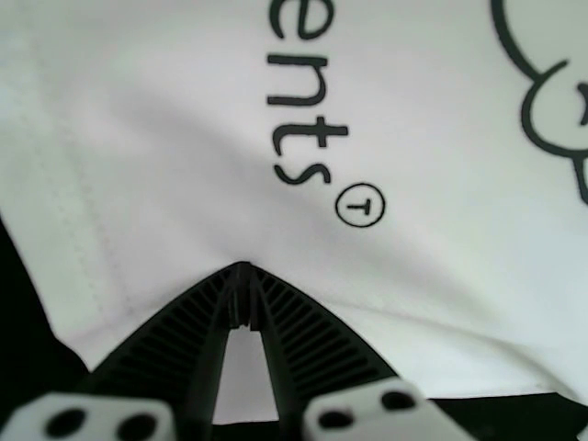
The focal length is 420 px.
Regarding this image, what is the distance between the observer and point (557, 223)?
13.3cm

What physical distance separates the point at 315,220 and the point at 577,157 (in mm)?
75

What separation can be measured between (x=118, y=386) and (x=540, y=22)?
13.9 centimetres

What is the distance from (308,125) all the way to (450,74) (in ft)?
0.13

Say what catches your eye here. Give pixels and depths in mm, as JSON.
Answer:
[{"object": "white fabric", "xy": [413, 110], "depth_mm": 117}]

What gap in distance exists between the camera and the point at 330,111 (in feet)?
0.38

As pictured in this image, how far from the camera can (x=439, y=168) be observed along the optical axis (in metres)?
0.13

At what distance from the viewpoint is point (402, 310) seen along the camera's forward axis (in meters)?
0.14

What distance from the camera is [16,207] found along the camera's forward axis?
118mm

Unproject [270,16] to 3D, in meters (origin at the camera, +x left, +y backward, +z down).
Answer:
(0.004, -0.116, -0.055)

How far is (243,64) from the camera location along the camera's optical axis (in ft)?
0.37

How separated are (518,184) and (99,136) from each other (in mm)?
123

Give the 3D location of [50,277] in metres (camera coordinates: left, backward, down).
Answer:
(0.069, -0.124, 0.018)

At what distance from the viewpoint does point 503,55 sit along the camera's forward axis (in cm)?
11.7

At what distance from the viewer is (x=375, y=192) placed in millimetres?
121
